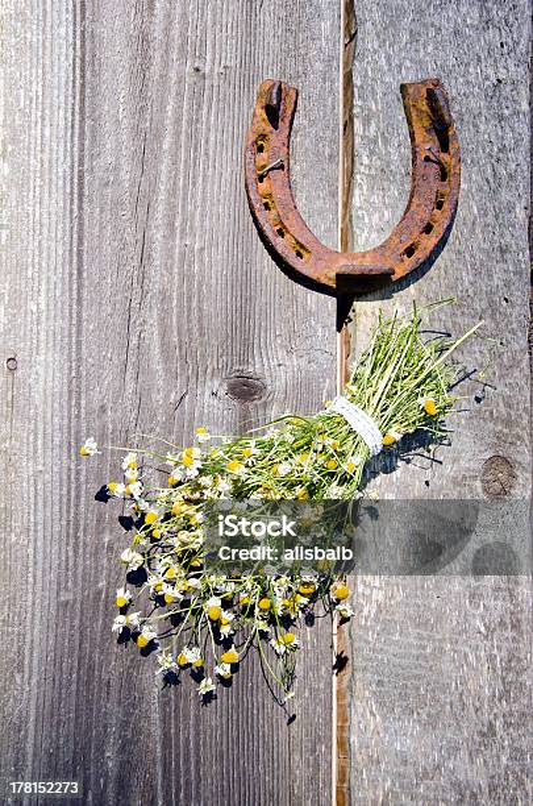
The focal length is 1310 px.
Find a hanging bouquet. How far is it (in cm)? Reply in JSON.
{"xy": [266, 470], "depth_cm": 77.8}
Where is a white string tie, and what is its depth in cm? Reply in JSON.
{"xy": [359, 423], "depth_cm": 77.9}
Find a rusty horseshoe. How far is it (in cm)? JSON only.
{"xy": [406, 232], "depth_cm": 82.4}
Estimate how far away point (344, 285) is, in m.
0.821
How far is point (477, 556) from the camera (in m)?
0.820
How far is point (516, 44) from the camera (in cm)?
86.3
